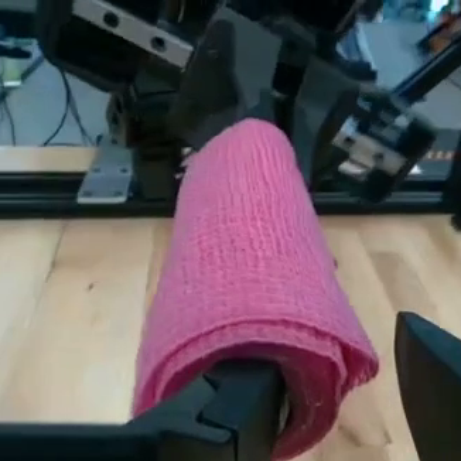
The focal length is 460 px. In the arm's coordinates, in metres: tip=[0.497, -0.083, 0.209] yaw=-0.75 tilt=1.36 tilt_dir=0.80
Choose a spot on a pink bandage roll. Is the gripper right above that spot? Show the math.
Pink bandage roll: at (251, 269)
Going straight down, the gripper lands: below the image
Error right in the image ≈ -0.021 m
Error up in the image ≈ -0.006 m, after correcting for the viewing angle (in raw pixels, the point is above the landing spot)
Image right, in the arm's axes = (cos(yaw), sin(yaw)) = (cos(-0.75), sin(-0.75)) = (0.732, -0.682)
Image up, in the arm's axes = (-sin(yaw), cos(yaw)) = (0.682, 0.732)
Move = error right · image right + error up · image up = -0.021 · (0.732, -0.682) + (-0.006) · (0.682, 0.732) = (-0.019, 0.010) m
Goal = tip + move = (0.497, -0.083) + (-0.019, 0.010) = (0.478, -0.073) m
Length of the move = √((-0.019)² + 0.010²) = 0.021 m
Lined up (within 0.02 m)? 0.021 ≥ 0.02, so no
